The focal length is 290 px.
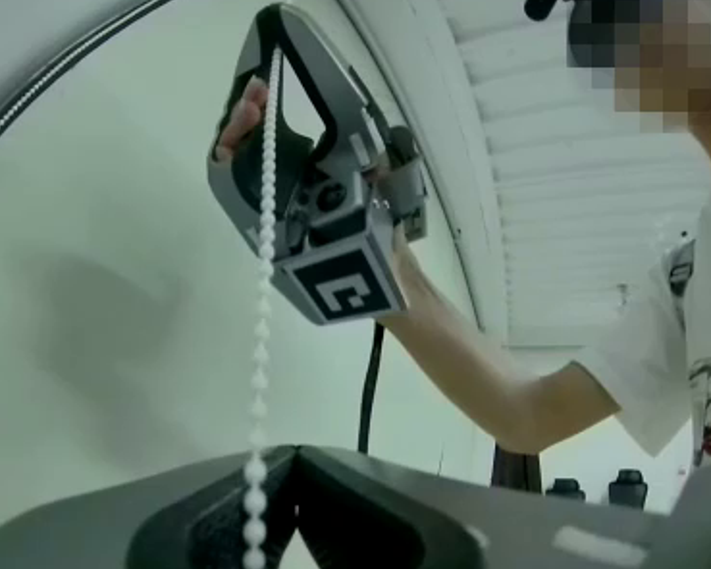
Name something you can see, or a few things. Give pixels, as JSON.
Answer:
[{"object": "chain", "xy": [261, 336]}]

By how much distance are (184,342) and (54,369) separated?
118 millimetres

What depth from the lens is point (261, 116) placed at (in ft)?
0.473

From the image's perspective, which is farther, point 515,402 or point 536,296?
point 536,296

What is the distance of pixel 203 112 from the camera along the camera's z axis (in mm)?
292

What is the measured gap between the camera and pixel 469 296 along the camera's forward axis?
229.2cm

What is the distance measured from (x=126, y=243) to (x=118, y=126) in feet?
0.388

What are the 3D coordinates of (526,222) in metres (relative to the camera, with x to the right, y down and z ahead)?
(1.251, -0.454, 2.027)

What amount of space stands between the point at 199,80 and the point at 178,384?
361mm

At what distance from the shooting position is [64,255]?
0.505 ft

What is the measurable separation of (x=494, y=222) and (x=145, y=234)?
2120mm

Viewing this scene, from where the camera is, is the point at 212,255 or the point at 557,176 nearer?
the point at 212,255

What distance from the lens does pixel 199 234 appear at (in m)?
0.273

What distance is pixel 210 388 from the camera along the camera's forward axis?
261 millimetres

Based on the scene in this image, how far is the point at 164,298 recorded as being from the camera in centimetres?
22.9

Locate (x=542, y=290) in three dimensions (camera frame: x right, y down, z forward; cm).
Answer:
(181.9, 3.2, 268.1)

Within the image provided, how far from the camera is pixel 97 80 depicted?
0.582 ft

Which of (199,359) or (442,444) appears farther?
(442,444)
